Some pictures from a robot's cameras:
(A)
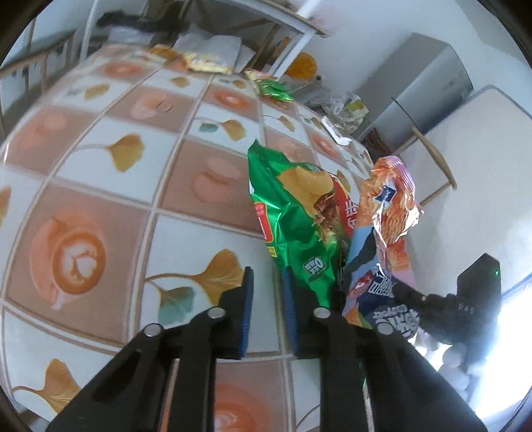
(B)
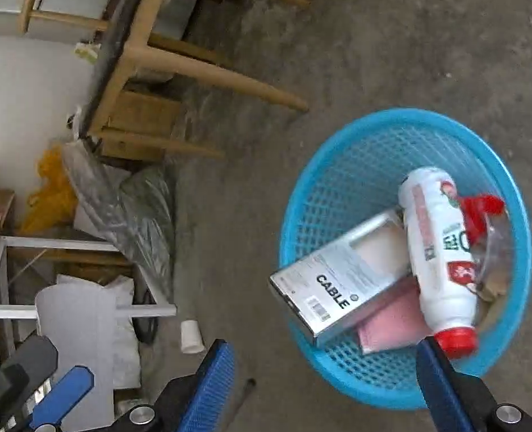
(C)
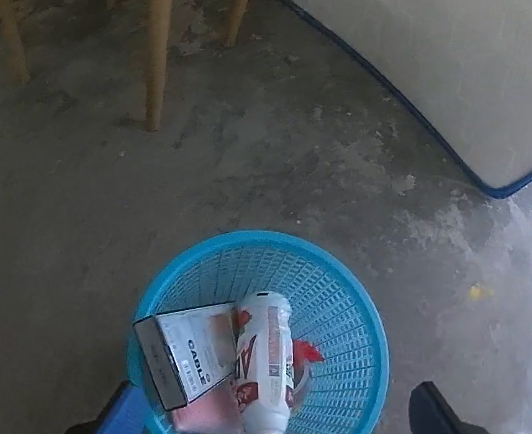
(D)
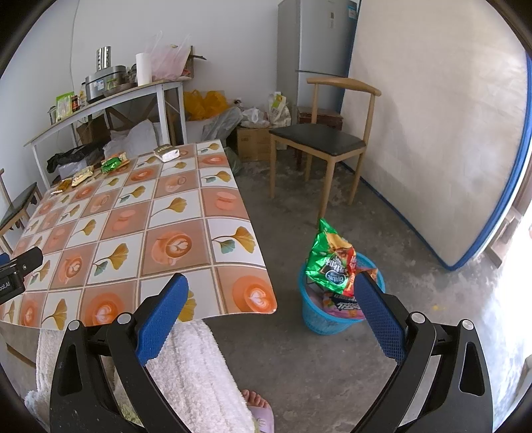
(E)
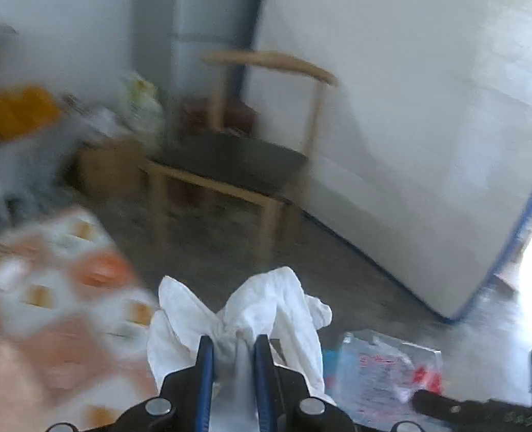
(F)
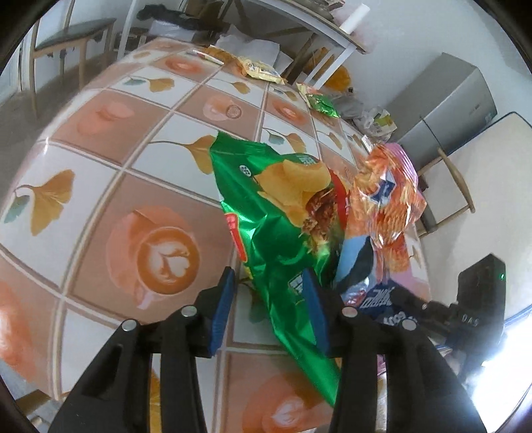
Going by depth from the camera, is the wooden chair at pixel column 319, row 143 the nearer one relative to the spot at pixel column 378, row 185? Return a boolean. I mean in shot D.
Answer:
true
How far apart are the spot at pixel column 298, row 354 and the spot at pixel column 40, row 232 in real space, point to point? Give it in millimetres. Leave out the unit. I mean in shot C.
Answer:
447
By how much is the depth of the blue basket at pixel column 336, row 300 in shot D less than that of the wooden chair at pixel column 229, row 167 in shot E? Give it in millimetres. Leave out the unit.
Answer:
331
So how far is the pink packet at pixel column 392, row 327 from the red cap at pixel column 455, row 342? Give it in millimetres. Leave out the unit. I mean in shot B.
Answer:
85
